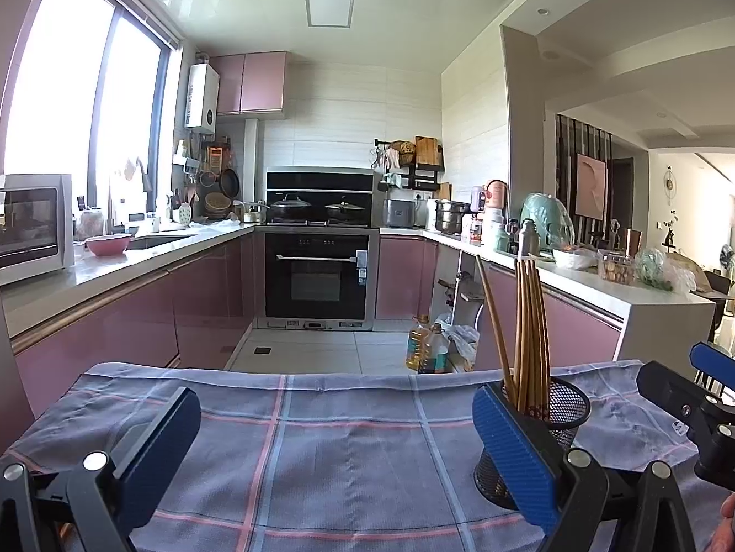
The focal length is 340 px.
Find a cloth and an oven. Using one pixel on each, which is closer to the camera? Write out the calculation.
Cloth: pixel (321, 511), depth ≈ 23.7 cm
Oven: pixel (315, 272), depth ≈ 252.1 cm
Depths: 23.7 < 252.1
Closer: cloth
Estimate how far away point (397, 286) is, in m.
2.558
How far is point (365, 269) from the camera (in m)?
2.506
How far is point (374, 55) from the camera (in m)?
2.388
